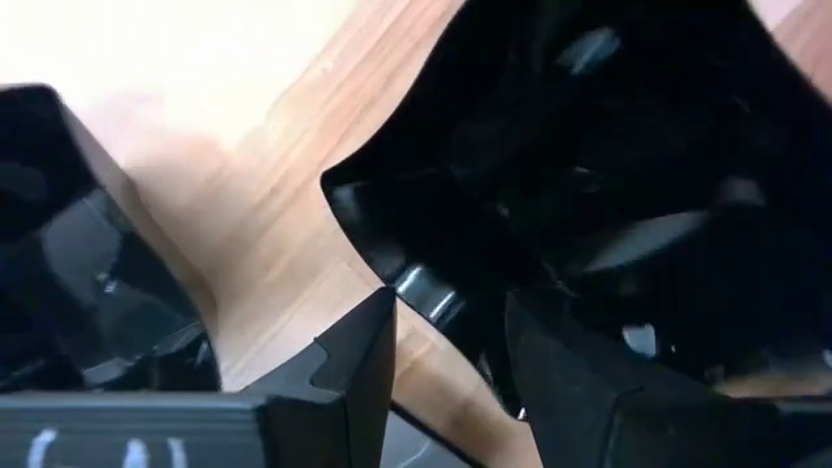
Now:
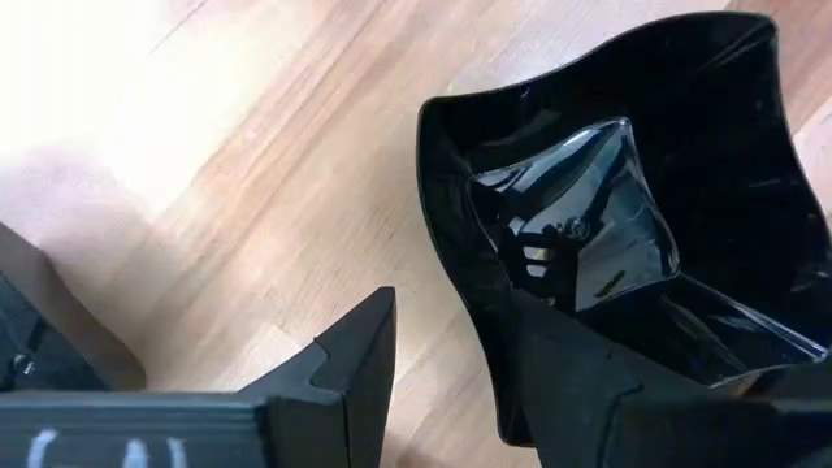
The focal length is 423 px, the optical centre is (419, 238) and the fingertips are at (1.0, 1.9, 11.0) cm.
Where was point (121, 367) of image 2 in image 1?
[197, 288]
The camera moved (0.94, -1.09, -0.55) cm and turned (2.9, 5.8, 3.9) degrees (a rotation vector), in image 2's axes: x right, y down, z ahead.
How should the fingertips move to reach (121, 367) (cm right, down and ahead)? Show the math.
In image 1: (197, 288)
Lens distortion: small
With the camera's turn undone = (197, 288) rotated by (-2.9, -5.8, -3.9) degrees = (142, 331)
Parallax in y = 331 − 367 = -36 px
Pixels from centre = 331 − 238 = 93 px
Depth = (focal length × move down − pixels from centre × move ahead) ÷ parallax = (423 × (-1.09) − 93 × (-0.55)) ÷ (-36) = (-461.07 − (-51.15)) ÷ (-36) = -409.92 ÷ (-36) = 11.4 cm
Right of the camera ≈ -8.2 cm
Down from the camera ≈ 3.5 cm
From the fingertips = (right, down, depth) − fingertips = (-8.2, 3.5, 11.4) − (1.0, 1.9, 11.0) = (-9.2, 1.6, 0.4) cm
Would the fingertips close on that exact spot? no
